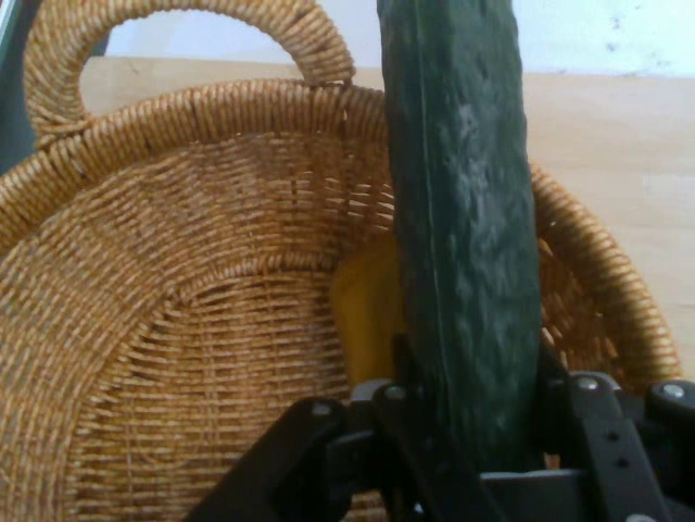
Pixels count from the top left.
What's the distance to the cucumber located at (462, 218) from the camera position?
Looks like 5.5 inches.
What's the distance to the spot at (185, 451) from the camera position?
Looks like 9.8 inches.
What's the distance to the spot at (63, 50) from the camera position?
Looks like 7.9 inches.
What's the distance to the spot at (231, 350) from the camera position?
Looks like 10.2 inches.
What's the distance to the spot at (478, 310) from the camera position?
Looks like 5.5 inches.
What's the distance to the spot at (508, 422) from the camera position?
Looks like 5.6 inches.
